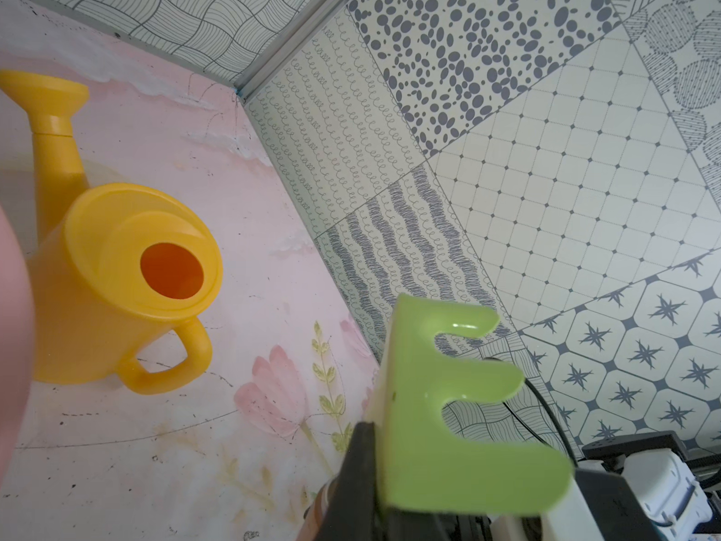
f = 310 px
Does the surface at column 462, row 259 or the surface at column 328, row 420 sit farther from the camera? The surface at column 462, row 259.
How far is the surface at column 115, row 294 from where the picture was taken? About 180 mm.
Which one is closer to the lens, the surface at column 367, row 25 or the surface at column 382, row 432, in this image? The surface at column 382, row 432.
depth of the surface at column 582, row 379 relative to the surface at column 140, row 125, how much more About 159 mm.
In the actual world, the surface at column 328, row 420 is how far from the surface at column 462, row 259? About 362 mm.
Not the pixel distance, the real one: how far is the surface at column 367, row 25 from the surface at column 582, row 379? About 748 mm.
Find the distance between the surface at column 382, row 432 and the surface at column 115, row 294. About 176 mm.
